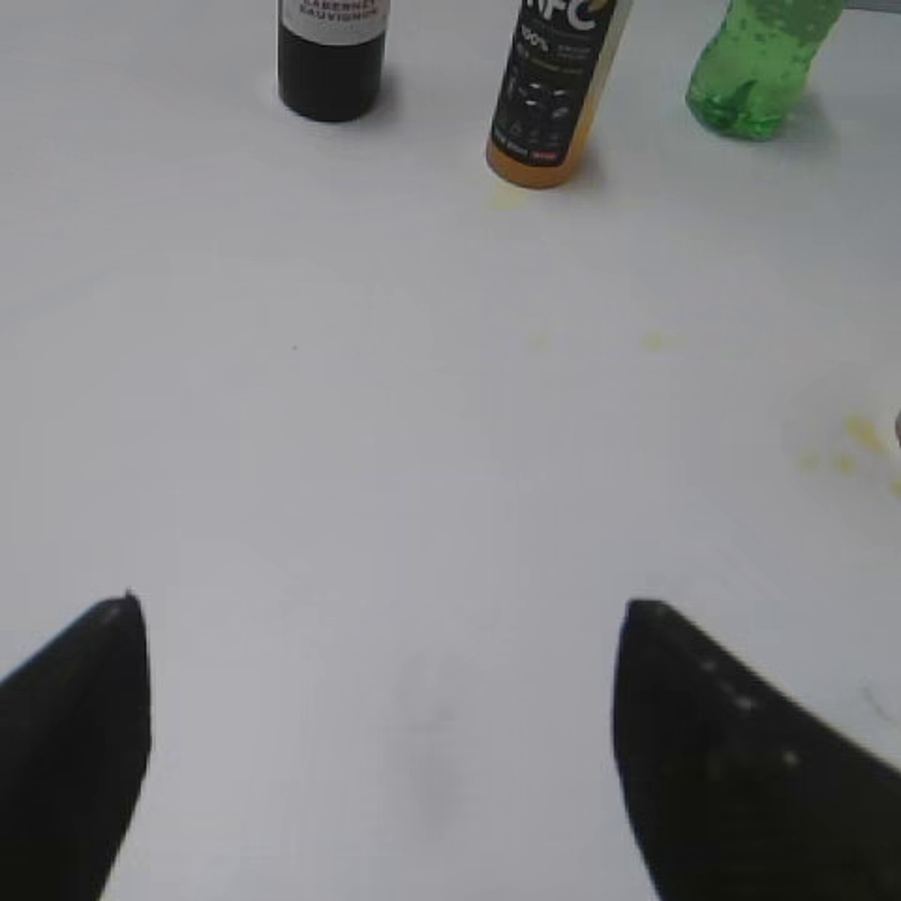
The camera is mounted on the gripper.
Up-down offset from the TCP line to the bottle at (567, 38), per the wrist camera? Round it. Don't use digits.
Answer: Up nine centimetres.
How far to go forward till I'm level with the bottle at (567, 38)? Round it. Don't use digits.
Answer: Thirty-nine centimetres.
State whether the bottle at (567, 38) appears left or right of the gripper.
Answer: Right.
